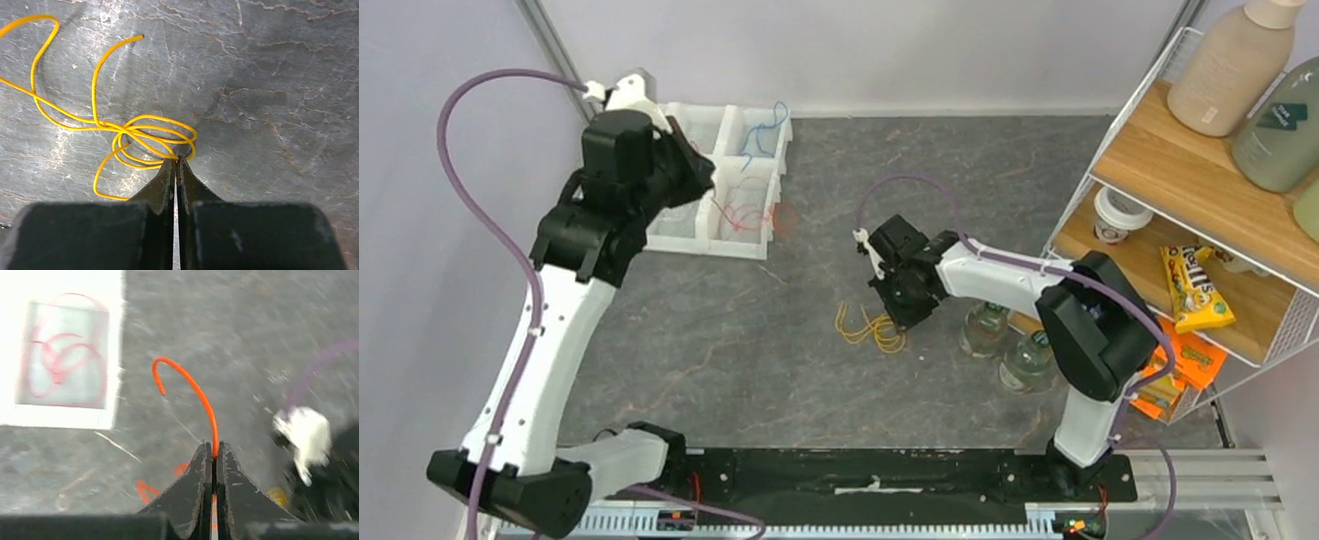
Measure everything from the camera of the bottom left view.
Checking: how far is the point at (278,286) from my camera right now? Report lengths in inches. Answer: 24.5 inches
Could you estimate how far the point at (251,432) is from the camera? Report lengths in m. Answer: 0.537 metres
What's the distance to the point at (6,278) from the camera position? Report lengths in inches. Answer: 16.8 inches
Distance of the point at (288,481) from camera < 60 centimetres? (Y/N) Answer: Y
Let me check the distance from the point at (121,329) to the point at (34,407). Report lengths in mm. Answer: 169 millimetres
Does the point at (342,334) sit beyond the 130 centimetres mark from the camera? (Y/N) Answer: N
